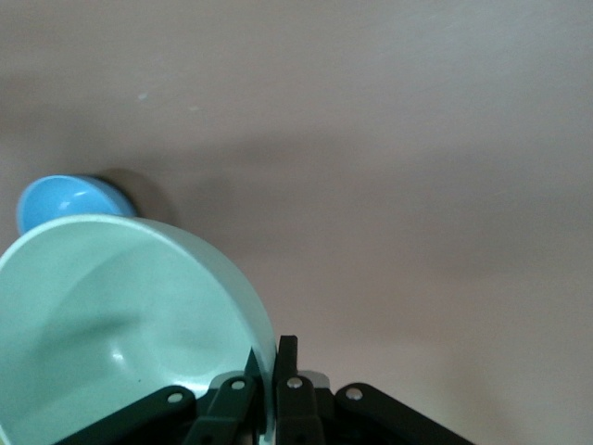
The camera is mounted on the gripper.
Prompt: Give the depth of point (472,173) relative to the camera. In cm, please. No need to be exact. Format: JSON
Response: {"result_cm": 36}

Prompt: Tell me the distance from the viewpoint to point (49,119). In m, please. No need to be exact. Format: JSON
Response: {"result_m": 0.42}

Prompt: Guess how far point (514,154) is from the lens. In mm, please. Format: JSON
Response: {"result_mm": 349}

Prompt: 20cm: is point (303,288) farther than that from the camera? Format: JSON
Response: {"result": true}

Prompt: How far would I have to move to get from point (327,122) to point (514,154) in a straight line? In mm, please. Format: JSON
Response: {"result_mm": 187}

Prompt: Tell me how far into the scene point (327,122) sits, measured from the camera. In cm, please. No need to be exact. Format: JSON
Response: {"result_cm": 37}

